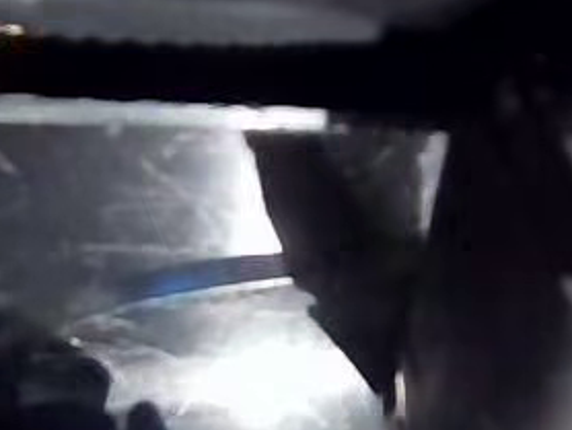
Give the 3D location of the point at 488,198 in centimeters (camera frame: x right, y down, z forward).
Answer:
(1.8, -0.2, 5.5)

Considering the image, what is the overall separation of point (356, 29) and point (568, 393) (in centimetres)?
3.5

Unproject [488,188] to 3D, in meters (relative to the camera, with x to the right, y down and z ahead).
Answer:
(0.018, -0.002, 0.055)

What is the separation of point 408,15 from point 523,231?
0.80 inches

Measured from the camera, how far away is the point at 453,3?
48mm

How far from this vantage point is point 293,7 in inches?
1.96

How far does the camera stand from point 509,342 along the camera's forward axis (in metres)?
0.053

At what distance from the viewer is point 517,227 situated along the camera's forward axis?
0.051m

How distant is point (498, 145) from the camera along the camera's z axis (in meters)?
0.053

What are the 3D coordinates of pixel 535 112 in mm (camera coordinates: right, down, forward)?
(20, -8, 49)

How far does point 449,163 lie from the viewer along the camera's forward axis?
63mm

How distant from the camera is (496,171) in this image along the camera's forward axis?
0.176 ft

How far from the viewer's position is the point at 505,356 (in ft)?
0.176

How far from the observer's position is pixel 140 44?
0.065 m
